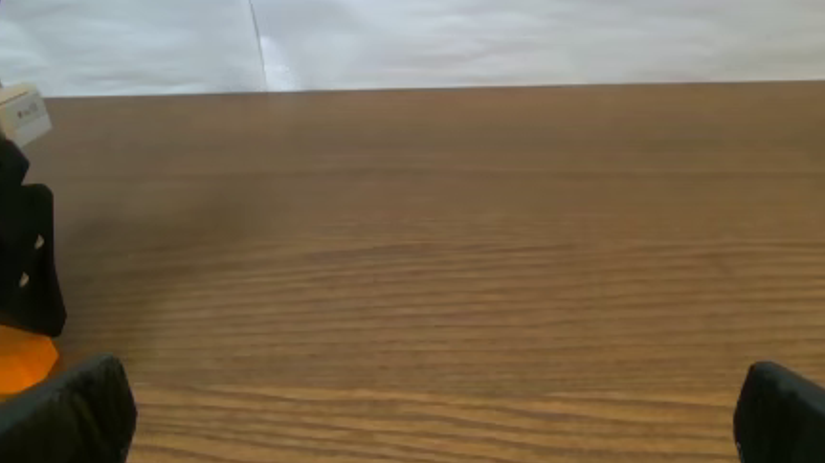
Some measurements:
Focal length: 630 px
lateral gap from the jaws to the orange cube at 10,360: 0.220 metres left.
forward distance from the fingertips along the gripper's axis to the orange cube at 10,360: 0.165 metres.
